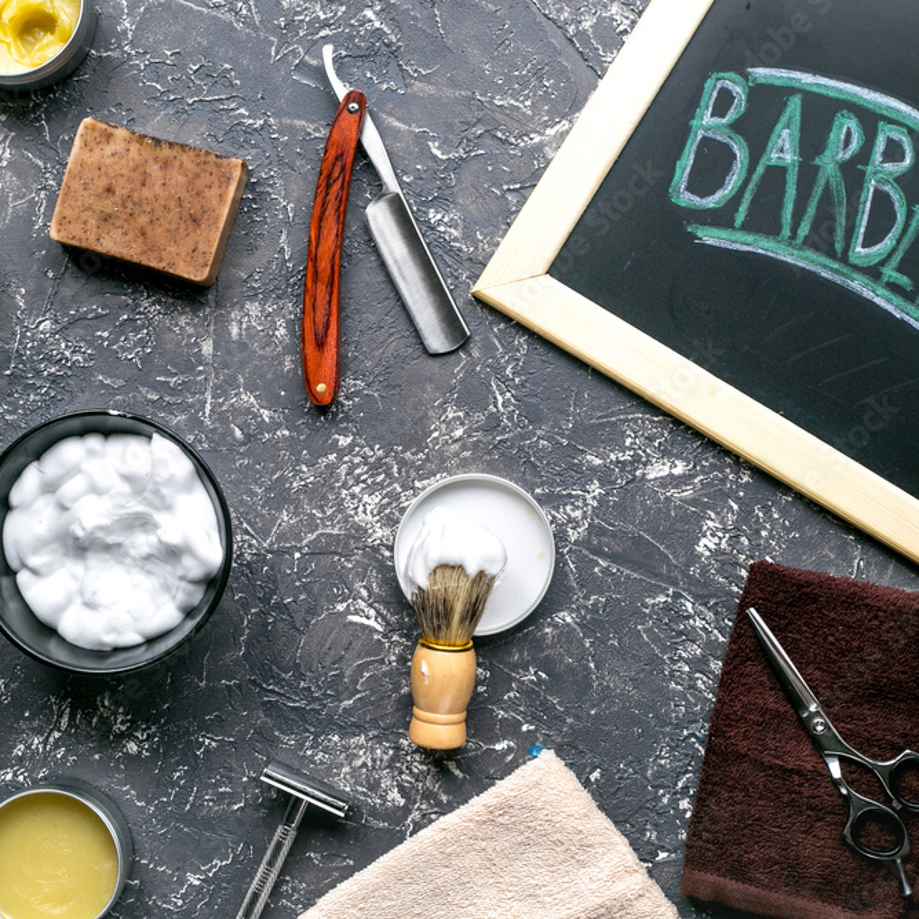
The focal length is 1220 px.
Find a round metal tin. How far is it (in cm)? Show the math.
Location: (506, 527)
Endpoints: (430, 487), (544, 593)
Span in the image = sqrt((544 - 430)^2 + (593 - 487)^2) = 156 px
Actual span: about 7.7 cm
Depth = focal length * actual span / span in the image = 1220 * 7.7 / 156 = 60.2 cm
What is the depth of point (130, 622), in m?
0.554
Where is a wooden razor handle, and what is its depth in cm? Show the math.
Location: (329, 252)
Endpoints: (313, 401), (352, 90)
Span in the image = sqrt((352 - 313)^2 + (401 - 90)^2) = 313 px
Actual span: about 15.4 cm
Depth = focal length * actual span / span in the image = 1220 * 15.4 / 313 = 60.0 cm
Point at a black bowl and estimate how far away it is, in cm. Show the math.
Location: (3, 575)
Endpoints: (19, 440), (132, 668)
Span in the image = sqrt((132 - 19)^2 + (668 - 440)^2) = 254 px
Actual span: about 11.6 cm
Depth = focal length * actual span / span in the image = 1220 * 11.6 / 254 = 55.7 cm
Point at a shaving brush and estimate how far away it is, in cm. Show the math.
Location: (449, 624)
Endpoints: (436, 748), (458, 520)
Span in the image = sqrt((458 - 436)^2 + (748 - 520)^2) = 229 px
Actual span: about 10.8 cm
Depth = focal length * actual span / span in the image = 1220 * 10.8 / 229 = 57.5 cm
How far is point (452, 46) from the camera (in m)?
0.614
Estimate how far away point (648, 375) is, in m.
0.604
